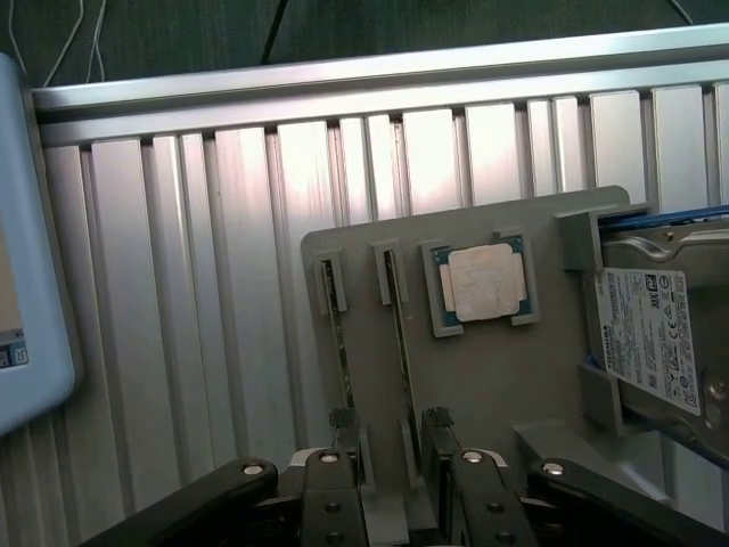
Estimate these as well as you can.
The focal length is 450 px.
range to the square silver processor @ (484, 282) (centimetres):
26.6
true distance the light blue box @ (23, 286) to pixel (530, 277) (centimetres):
29.6
depth reading for the hard drive @ (655, 331) (centimetres):
20.7
the light blue box @ (23, 286) distance from viewpoint (centimetres):
25.5
camera range to pixel (270, 22) (centimetres):
108.7
estimated depth of pixel (530, 277) (centimetres):
26.8
dist the square silver processor @ (484, 282) to the hard drive @ (655, 331) (centimetres):
9.0
